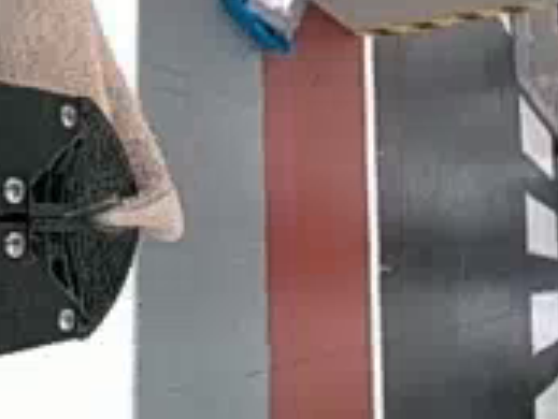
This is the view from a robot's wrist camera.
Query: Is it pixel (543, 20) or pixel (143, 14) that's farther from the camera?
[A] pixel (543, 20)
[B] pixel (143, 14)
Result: A
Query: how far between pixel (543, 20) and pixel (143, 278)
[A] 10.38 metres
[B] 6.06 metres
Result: B
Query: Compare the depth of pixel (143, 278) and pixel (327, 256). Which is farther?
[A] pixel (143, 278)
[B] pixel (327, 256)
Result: B
